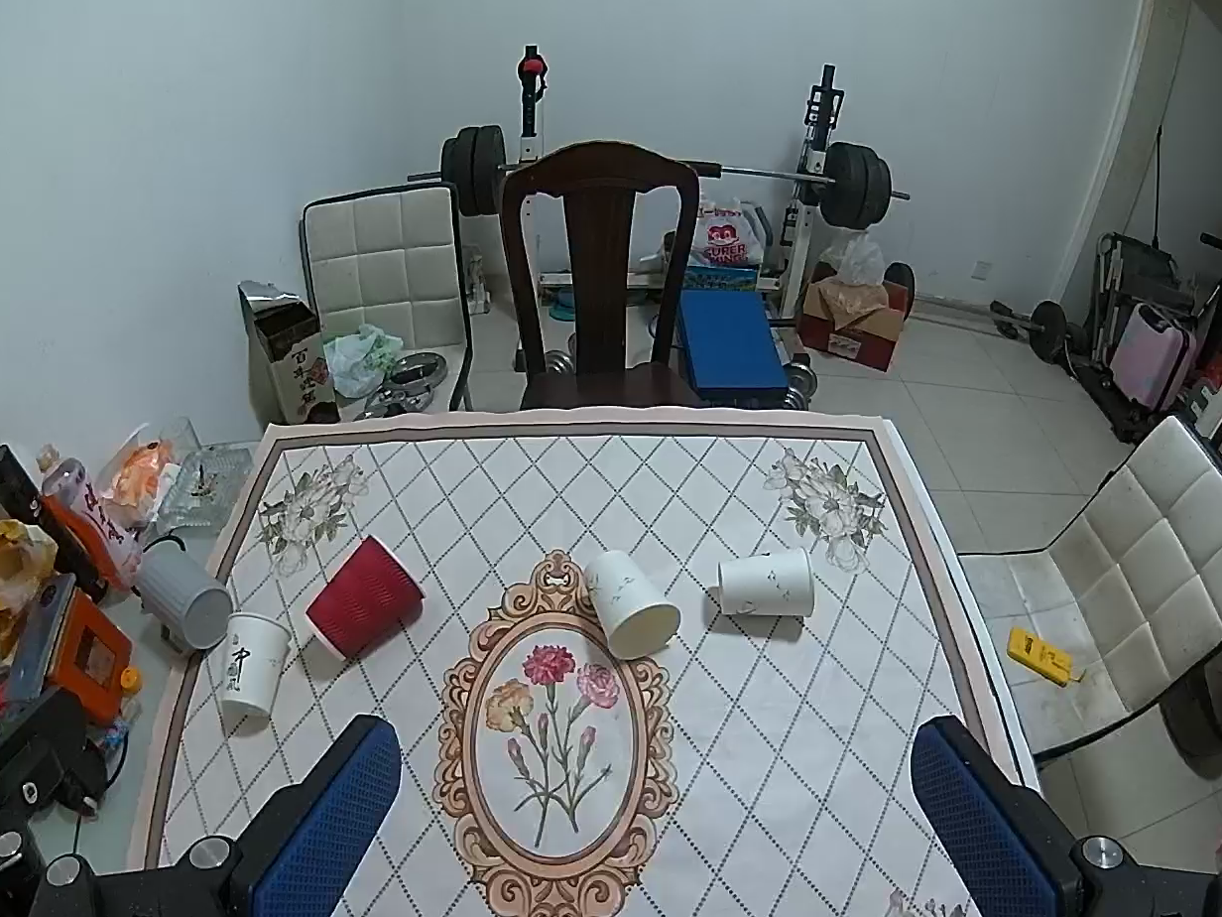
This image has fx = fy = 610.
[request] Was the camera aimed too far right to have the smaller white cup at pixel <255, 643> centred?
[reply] yes
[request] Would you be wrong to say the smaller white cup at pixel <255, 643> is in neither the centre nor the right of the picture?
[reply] no
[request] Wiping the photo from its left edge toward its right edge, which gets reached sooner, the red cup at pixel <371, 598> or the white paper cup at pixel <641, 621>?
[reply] the red cup
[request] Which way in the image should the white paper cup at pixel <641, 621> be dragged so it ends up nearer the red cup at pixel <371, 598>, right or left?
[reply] left
